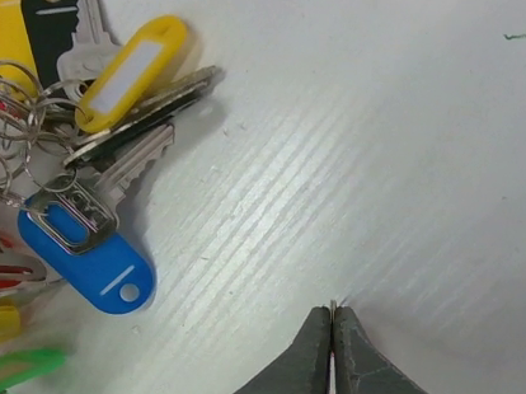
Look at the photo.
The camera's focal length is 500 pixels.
how far ahead along the gripper direction is the yellow tag near (156,42)
Measure in inches.
Something like 3.0 in.

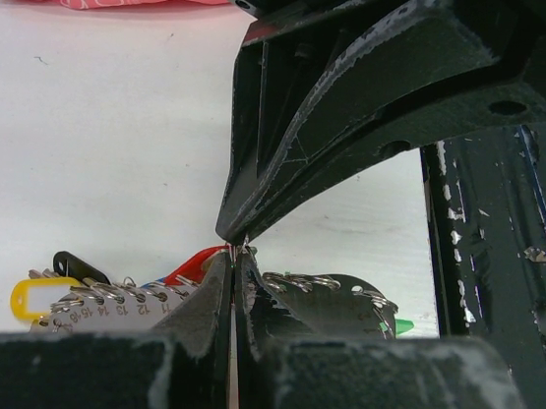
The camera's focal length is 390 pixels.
how far ahead along the gripper direction is the yellow tag near (21,300)
Measure in inches.
Something like 0.6 in.

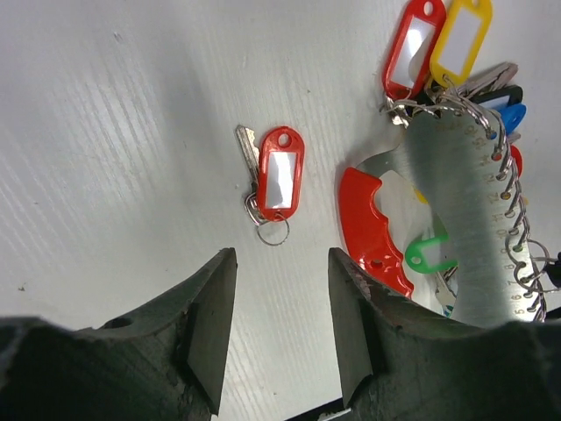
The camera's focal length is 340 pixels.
how far ahead along the gripper direction is the yellow-tagged key near (468,21)
Measure in inches.
Something like 3.8 in.

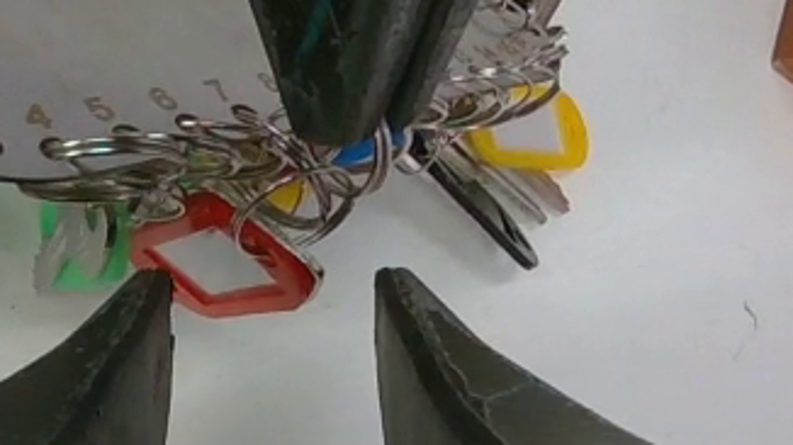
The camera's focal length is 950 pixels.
how far ahead along the gripper direction is the yellow tag near (565,151)
Measure in inches.
Something like 2.9 in.

